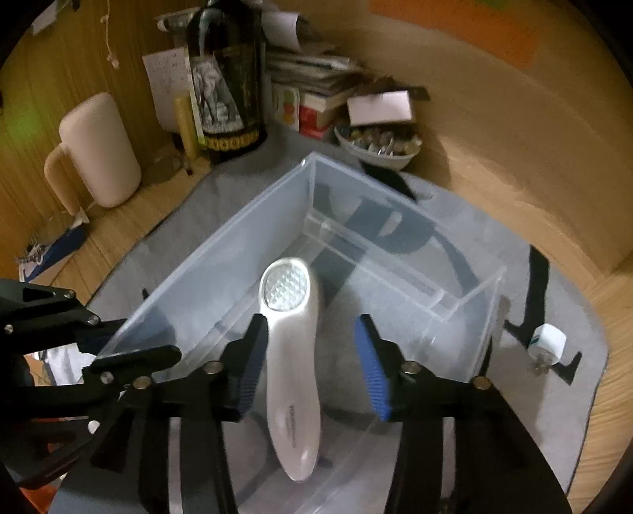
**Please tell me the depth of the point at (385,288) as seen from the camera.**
20.0 cm

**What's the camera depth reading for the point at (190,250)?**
21.2 cm

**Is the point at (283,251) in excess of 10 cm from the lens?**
yes

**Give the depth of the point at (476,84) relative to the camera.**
18.1 cm

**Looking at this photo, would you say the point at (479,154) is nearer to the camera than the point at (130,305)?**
no

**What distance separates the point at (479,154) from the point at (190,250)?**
37.0 cm

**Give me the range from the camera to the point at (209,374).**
7.1 cm

